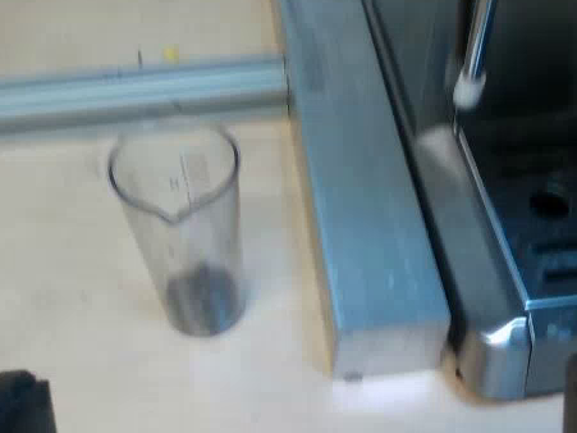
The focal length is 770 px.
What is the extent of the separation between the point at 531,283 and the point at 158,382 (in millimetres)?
181

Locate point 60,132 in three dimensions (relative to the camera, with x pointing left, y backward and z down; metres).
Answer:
(0.138, -0.475, -0.051)

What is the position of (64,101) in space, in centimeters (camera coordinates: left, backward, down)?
(13.3, -46.6, -6.8)

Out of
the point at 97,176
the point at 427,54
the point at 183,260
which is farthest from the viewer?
the point at 97,176

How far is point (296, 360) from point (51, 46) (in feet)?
0.963

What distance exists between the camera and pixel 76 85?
0.471 meters

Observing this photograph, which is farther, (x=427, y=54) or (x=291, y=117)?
(x=291, y=117)

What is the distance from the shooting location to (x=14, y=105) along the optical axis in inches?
18.33

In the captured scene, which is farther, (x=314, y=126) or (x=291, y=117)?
(x=291, y=117)

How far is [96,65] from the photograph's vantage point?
52.2cm

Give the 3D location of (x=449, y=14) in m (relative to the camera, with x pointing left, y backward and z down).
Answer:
(-0.073, -0.356, -0.091)

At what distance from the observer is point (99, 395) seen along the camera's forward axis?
14.62 inches

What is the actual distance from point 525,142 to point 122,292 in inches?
8.69

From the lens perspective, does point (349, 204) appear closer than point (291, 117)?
Yes

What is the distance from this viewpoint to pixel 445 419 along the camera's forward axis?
0.359 meters

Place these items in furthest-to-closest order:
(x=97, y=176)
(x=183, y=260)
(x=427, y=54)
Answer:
(x=97, y=176) → (x=427, y=54) → (x=183, y=260)

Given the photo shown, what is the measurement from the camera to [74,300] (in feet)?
1.331

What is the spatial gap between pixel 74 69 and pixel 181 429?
0.270 meters

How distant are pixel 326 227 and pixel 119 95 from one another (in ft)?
0.570

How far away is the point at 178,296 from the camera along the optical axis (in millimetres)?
356

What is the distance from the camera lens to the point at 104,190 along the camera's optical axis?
0.453 meters

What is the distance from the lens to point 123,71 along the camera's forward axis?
479 mm

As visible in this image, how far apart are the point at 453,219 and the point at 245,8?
0.264m
